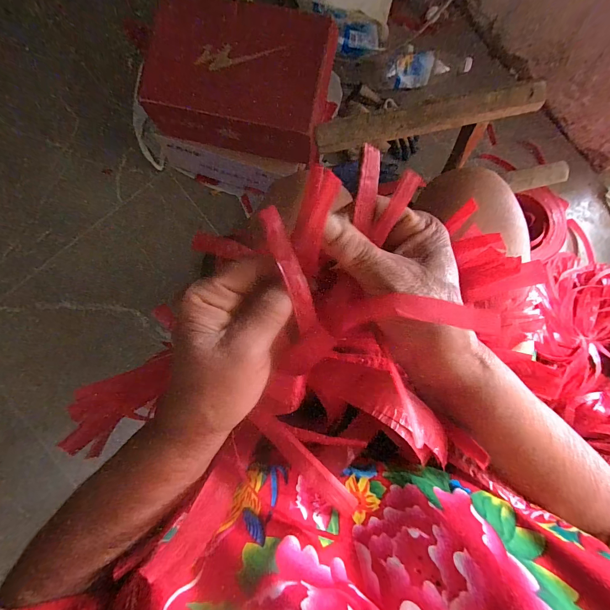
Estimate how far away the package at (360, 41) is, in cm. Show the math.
Edges: (337, 39), (379, 39)
Physical span ≈ 9.6 cm
Apparent span = 379 - 337 = 42 px
Focal length ≈ 320 px
Depth = focal length * physical span / apparent span = 320 * 9.6 / 42 = 73.1 cm
